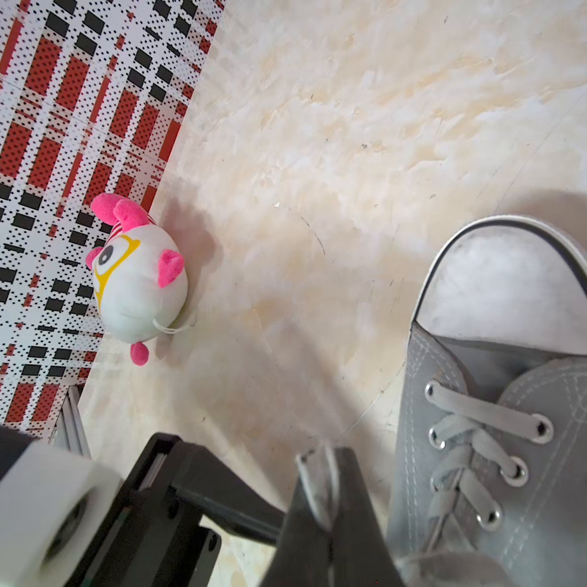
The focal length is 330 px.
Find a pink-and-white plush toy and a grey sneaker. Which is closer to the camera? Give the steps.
Pink-and-white plush toy: at (138, 265), depth ~ 33.0 cm
Grey sneaker: at (523, 467), depth ~ 11.6 cm
Comparison: 11.6 < 33.0
Answer: grey sneaker
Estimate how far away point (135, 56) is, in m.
0.52
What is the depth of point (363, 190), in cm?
24.3
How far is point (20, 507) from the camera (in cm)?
8.8
